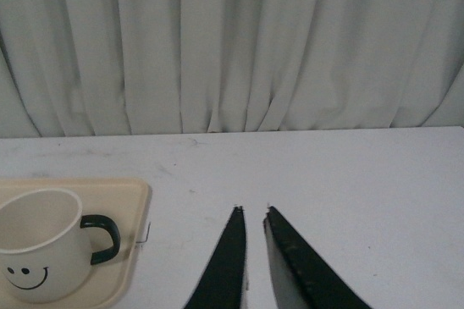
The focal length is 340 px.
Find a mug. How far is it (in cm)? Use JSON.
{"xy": [38, 250], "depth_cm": 30.7}
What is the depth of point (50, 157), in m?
0.606
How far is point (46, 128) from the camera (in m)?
0.647
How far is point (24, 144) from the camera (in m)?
0.642
